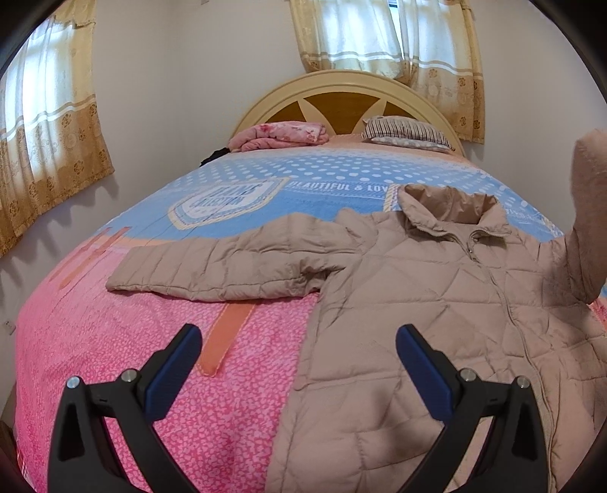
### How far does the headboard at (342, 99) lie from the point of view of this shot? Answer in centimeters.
138.7 cm

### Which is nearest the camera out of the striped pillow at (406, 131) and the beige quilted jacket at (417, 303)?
the beige quilted jacket

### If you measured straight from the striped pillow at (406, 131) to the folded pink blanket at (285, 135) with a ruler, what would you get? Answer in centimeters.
76.5 cm

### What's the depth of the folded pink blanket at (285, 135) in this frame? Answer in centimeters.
117.4 cm

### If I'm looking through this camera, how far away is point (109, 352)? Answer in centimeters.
20.2 cm

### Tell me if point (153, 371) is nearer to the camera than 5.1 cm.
nope

